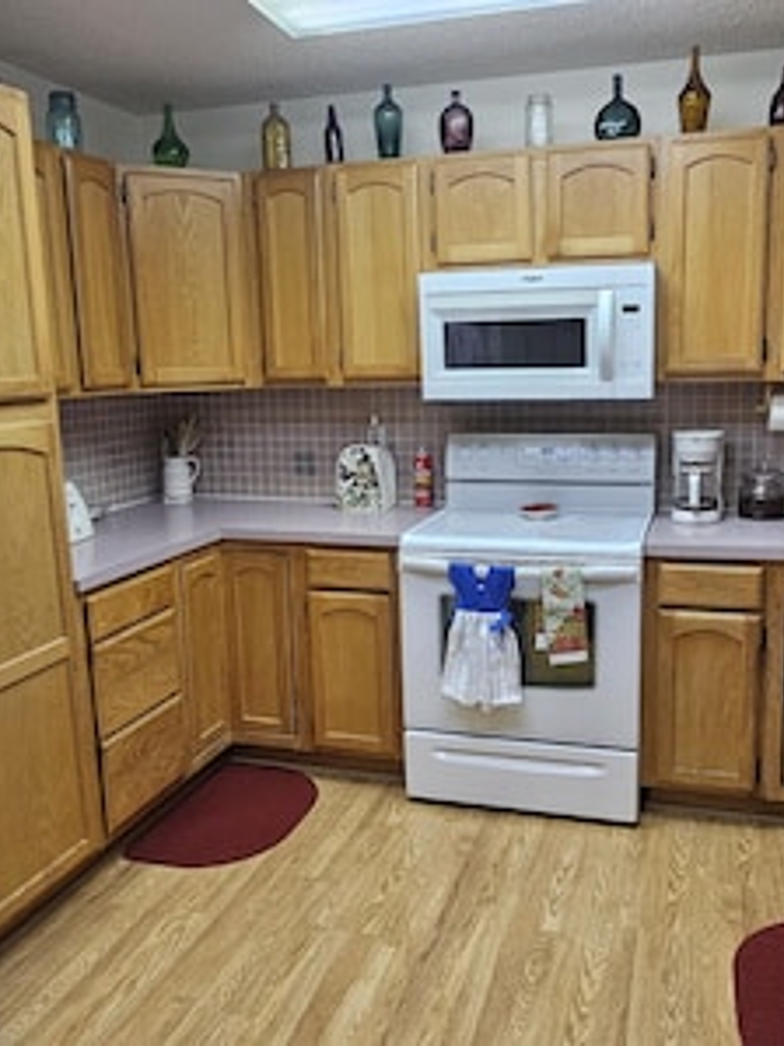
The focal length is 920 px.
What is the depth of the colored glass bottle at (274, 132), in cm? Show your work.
Edge pixels: (274, 102), (277, 170)
Actual size ≈ 22.3 cm
Size in pixels = √((277 − 274)² + (170 − 102)²) = 68 px
Depth = focal length × actual size / size in pixels = 920 × 22.3 / 68 = 301.7 cm
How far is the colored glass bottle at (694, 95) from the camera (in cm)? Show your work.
Edge pixels: (694, 46), (694, 133)
Actual size ≈ 26.0 cm
Size in pixels = 133 − 46 = 87 px
Depth = focal length × actual size / size in pixels = 920 × 26.0 / 87 = 274.9 cm
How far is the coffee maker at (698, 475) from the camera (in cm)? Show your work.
Edge pixels: (697, 429), (697, 521)
Actual size ≈ 29.2 cm
Size in pixels = 521 − 429 = 92 px
Depth = focal length × actual size / size in pixels = 920 × 29.2 / 92 = 292.0 cm
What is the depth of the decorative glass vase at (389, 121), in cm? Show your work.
Edge pixels: (388, 84), (388, 159)
Actual size ≈ 24.5 cm
Size in pixels = 159 − 84 = 75 px
Depth = focal length × actual size / size in pixels = 920 × 24.5 / 75 = 300.5 cm
